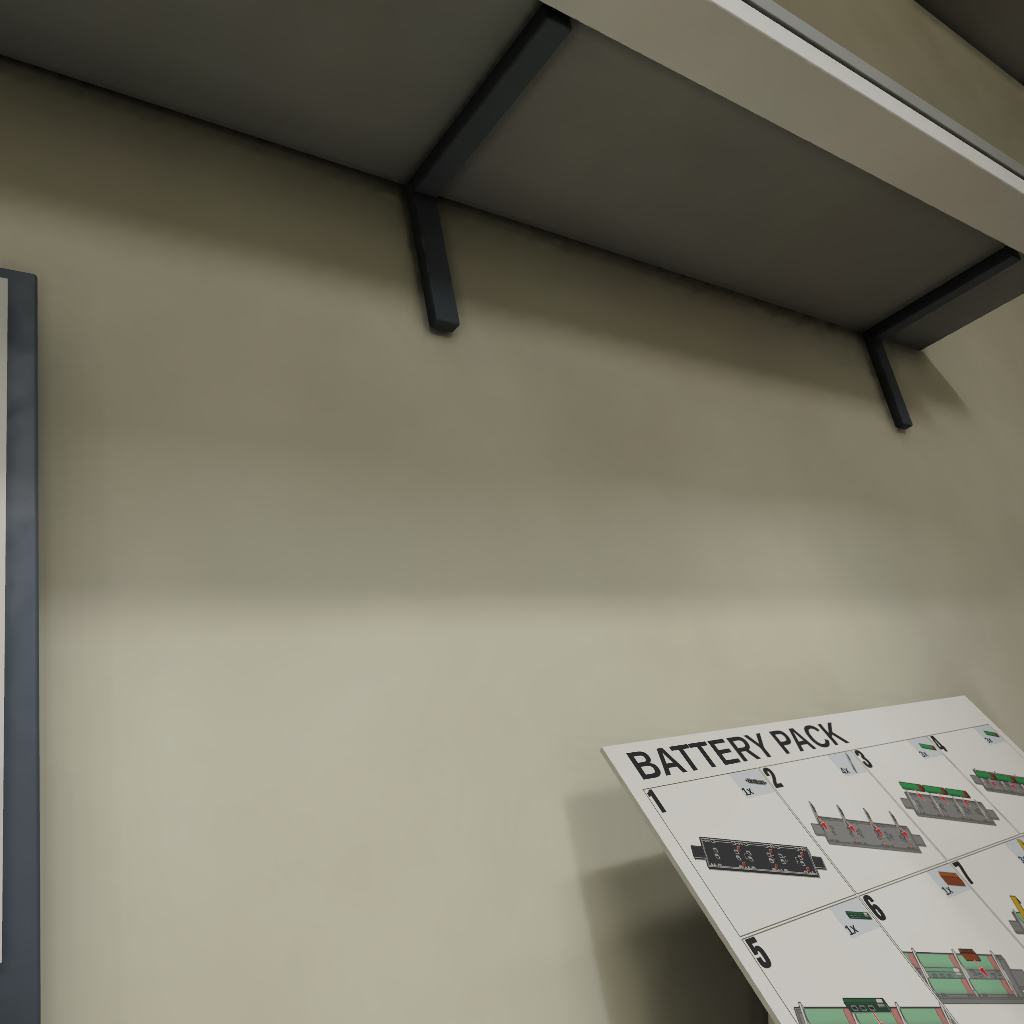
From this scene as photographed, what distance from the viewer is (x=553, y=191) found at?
67.8cm

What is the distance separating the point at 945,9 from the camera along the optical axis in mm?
1758

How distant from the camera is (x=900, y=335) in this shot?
3.371 feet

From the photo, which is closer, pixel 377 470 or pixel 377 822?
pixel 377 822

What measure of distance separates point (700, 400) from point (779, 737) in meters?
0.309

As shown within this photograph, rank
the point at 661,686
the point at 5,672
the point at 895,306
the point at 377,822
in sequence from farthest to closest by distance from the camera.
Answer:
1. the point at 895,306
2. the point at 661,686
3. the point at 377,822
4. the point at 5,672

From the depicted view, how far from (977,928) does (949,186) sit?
567 millimetres

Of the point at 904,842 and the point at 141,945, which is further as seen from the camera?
the point at 904,842

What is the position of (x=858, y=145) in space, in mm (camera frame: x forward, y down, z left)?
(659, -276, -261)

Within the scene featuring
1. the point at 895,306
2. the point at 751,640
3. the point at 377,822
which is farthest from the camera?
the point at 895,306

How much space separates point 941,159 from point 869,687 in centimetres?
43.4

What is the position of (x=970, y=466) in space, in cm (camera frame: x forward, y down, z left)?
(104.2, -5.4, -54.6)

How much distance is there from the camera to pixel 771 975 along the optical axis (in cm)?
41.2

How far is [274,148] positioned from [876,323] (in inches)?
27.52

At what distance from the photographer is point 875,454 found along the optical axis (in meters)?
0.914

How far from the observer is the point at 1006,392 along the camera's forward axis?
1205 millimetres

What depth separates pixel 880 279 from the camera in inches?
35.30

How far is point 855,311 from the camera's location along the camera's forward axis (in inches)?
37.46

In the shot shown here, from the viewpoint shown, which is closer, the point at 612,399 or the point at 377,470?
the point at 377,470

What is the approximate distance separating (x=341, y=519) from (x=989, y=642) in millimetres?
726

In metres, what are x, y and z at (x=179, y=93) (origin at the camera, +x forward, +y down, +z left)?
(0.531, -0.254, 0.202)

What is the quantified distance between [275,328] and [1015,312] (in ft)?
4.130

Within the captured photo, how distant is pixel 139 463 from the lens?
446 mm
